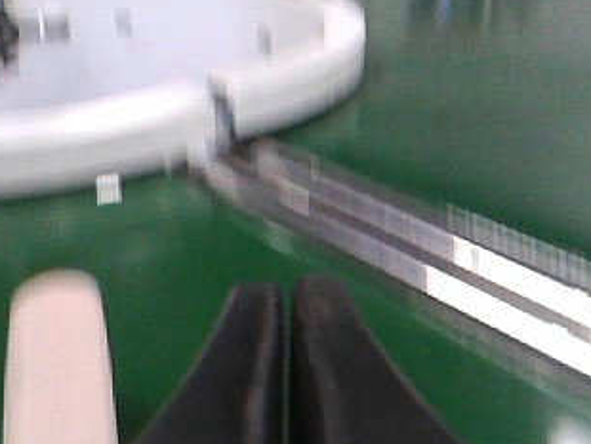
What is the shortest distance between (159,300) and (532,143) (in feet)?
1.161

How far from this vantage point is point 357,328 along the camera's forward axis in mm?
103

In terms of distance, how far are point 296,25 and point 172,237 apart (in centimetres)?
44.6

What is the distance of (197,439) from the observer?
0.273ft

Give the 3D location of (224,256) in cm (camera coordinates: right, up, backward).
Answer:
(-4.3, -2.1, -58.0)

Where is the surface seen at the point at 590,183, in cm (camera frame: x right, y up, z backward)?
(20.8, 2.8, -67.4)

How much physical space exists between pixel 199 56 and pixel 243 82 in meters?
0.373

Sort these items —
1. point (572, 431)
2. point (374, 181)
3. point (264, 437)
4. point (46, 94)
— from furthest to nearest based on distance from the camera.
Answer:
1. point (46, 94)
2. point (374, 181)
3. point (572, 431)
4. point (264, 437)

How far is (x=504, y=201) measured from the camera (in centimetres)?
65.0

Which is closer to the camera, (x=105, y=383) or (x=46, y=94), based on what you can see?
(x=105, y=383)

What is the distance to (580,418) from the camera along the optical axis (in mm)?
439

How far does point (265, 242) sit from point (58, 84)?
2.087 ft

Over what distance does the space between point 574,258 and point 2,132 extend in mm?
383

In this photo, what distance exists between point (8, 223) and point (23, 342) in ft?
0.767

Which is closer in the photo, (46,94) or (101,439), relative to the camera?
(101,439)

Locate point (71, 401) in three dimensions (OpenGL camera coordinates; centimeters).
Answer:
(-8.7, -6.9, -37.7)

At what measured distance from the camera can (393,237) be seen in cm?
59.8

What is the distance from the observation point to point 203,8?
1.089 metres

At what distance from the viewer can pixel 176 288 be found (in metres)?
0.546

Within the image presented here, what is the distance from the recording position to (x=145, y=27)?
1119 millimetres

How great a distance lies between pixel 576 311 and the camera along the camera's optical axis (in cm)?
51.9

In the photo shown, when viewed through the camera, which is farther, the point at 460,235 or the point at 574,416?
the point at 460,235

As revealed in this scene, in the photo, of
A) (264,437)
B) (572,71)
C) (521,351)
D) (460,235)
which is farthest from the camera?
(572,71)
